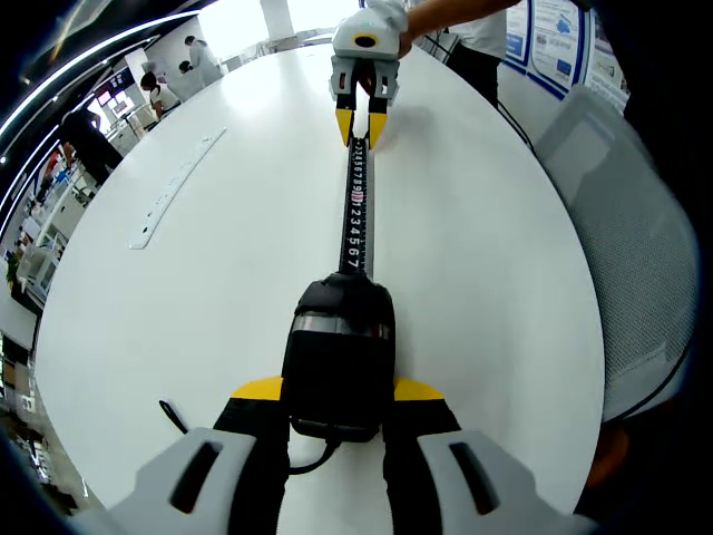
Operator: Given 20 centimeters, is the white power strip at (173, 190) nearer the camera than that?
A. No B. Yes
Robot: A
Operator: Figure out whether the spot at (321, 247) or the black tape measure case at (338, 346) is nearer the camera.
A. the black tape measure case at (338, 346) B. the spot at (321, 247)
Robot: A
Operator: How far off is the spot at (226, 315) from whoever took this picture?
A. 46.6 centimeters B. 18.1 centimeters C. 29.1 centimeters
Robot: B
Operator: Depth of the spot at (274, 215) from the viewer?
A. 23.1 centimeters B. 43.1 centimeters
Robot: A
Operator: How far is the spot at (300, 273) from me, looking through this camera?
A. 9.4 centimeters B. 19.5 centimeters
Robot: B
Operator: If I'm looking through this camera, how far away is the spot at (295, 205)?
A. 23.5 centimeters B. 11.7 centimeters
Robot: A
